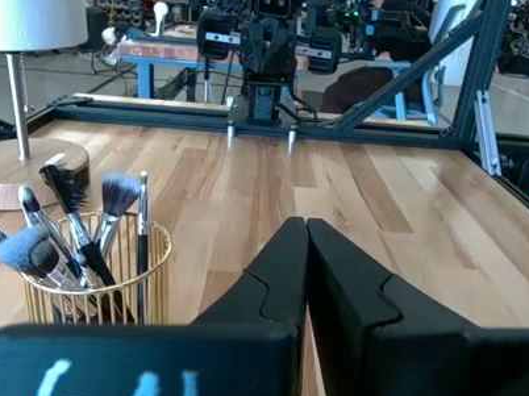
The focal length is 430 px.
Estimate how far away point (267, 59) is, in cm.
54.5
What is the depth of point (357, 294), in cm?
6.8
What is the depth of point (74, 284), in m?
0.208
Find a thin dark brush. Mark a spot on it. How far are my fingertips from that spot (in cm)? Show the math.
Where the fingertips would meet: pixel (312, 242), depth ≈ 11.0 cm
Thin dark brush: pixel (121, 188), depth ≈ 24.9 cm
Forward = object depth − fingertip depth = 24.9 − 11.0 = 13.9 cm
Right of the fingertips ≈ -9.9 cm
Down from the fingertips ≈ -0.7 cm
Straight-line distance = √(forward² + right² + down²) = √(13.9² + (-9.9)² + (-0.7)²) = 17.1 cm
